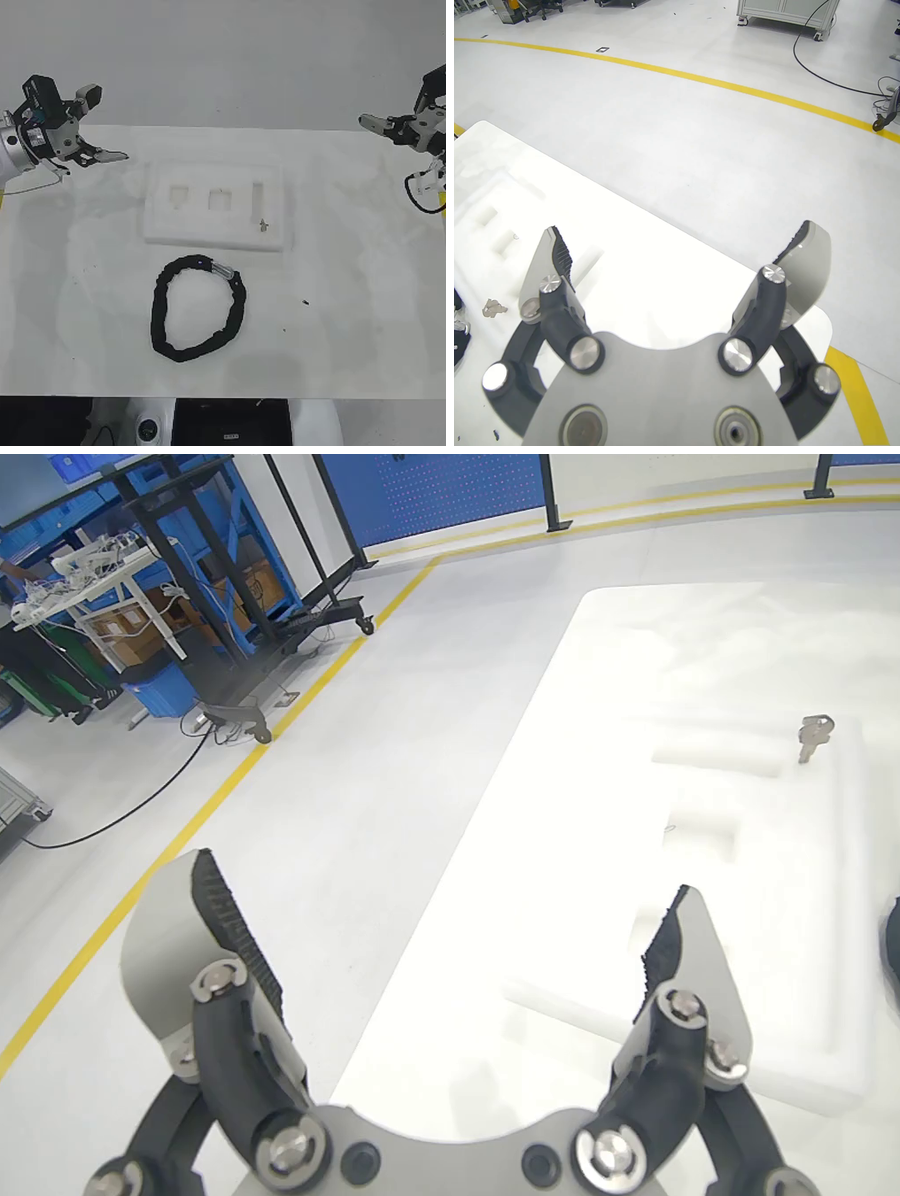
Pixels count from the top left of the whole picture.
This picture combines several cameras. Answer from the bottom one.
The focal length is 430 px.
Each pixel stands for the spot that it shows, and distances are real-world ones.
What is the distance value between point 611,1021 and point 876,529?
285.0 cm

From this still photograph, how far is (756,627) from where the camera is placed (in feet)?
1.716

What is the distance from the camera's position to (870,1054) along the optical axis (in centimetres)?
20.1

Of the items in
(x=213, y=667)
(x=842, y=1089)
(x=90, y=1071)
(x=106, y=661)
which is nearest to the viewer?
(x=842, y=1089)

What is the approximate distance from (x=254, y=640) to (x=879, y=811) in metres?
3.056

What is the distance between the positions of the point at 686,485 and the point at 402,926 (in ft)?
9.784

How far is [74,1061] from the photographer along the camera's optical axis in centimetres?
110.4

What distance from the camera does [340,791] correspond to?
1.592 metres

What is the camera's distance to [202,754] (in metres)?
2.172

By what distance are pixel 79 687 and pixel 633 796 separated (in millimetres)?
4438

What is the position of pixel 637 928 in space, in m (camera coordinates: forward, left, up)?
(0.281, -0.128, -0.070)

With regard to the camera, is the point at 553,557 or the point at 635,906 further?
the point at 553,557

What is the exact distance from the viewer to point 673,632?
55.9cm

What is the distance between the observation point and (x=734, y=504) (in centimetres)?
236.2

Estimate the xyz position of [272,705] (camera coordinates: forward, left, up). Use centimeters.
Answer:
(229.9, 94.0, 63.4)

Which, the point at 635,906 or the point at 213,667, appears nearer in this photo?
the point at 635,906

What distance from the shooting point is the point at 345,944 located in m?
1.113
